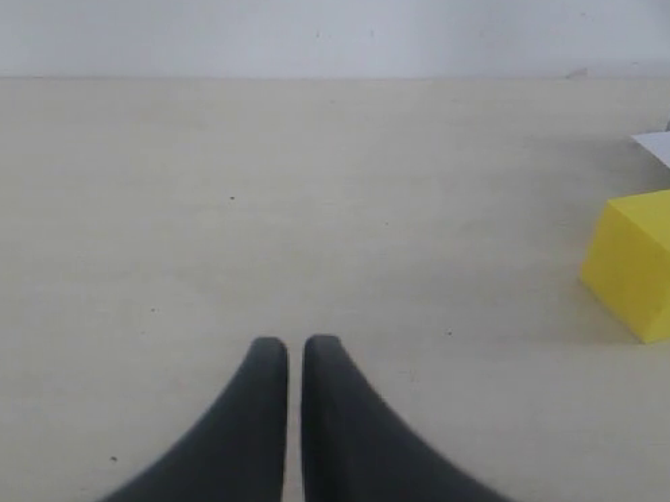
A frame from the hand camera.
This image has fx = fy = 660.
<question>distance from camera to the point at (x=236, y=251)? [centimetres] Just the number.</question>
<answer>43.9</answer>
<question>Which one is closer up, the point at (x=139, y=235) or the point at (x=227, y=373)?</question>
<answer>point at (x=227, y=373)</answer>
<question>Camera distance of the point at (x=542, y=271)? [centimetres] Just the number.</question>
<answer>44.4</answer>
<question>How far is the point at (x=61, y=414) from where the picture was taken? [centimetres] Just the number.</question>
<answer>32.6</answer>
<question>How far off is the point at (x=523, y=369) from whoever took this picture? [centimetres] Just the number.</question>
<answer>37.3</answer>
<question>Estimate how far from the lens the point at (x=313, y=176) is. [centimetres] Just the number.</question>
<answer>52.4</answer>
